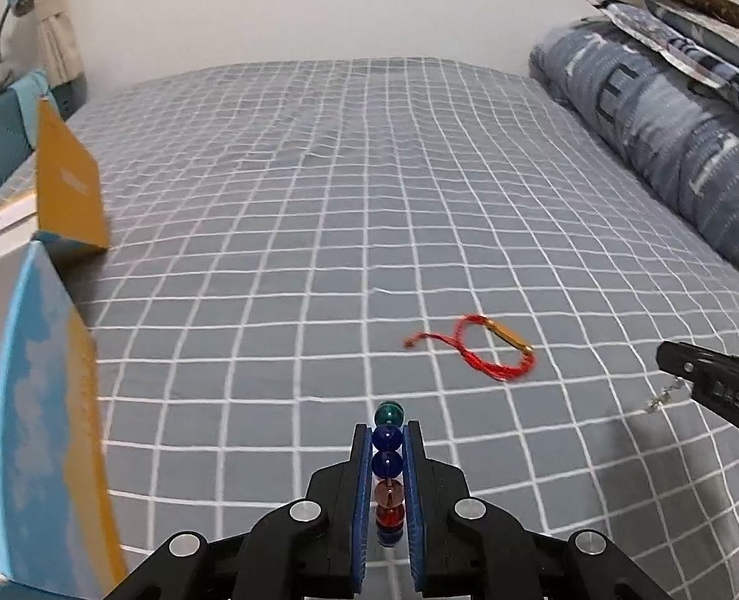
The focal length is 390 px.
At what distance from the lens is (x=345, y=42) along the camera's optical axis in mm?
943

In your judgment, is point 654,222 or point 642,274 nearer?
point 642,274

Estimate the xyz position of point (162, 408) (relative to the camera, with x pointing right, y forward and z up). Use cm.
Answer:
(-15.1, 24.5, -7.4)

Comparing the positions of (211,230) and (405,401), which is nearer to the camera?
(405,401)

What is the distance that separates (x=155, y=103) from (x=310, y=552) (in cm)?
109.4

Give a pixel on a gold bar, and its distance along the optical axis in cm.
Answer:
(509, 336), 29.9 cm

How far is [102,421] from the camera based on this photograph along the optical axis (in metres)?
0.233

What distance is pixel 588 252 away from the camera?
1.375ft

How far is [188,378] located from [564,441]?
0.278 m

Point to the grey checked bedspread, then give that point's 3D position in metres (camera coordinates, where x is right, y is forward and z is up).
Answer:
[325, 215], at (-0.052, 0.449, 0.100)

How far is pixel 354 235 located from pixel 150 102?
2.747 feet

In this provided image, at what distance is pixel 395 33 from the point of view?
36.61 inches

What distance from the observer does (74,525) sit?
0.132 m

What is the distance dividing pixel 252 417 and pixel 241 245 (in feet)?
0.701

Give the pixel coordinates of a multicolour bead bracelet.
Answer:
(388, 474)

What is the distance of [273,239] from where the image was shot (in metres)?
0.407

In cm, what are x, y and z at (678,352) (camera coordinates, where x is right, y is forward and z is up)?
(18.1, 17.3, -2.5)

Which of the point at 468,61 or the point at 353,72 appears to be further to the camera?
the point at 468,61

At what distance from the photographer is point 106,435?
0.226 metres

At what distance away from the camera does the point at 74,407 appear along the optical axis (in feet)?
0.646
